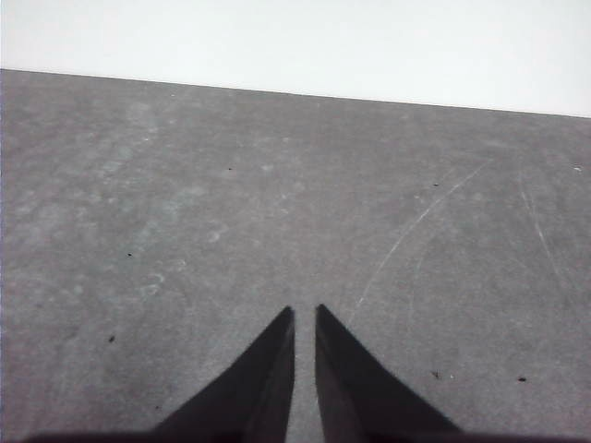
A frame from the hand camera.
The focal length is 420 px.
how far is it the point at <310, 402> to the point at <375, 236>
[millimetres] Answer in a sentence.
=> The actual distance between the point at <310, 402> and the point at <375, 236> is close to 174 mm.
Tell me the depth offset from the point at <77, 117> to the point at <110, 65>. [millimetres] Answer in a sentence.
=> From the camera, the point at <110, 65> is more distant than the point at <77, 117> by 143 mm.
How far is the point at <428, 206> beyond the point at <24, 295> as seen from the camera? [millimetres] Answer in a sentence.
=> The point at <428, 206> is farther from the camera than the point at <24, 295> by 144 mm.
What's the camera depth reading for the point at <310, 402>? [millimetres] Answer in a sentence.
=> The point at <310, 402> is at a depth of 229 mm.
what depth is the point at <375, 236> at
[millimetres] Answer in a sentence.
=> From the lens, the point at <375, 236> is about 369 mm away.
Camera distance of the point at <469, 50>? [millimetres] Answer in a sentence.
=> Along the camera's viewing axis, the point at <469, 50> is 641 mm out.
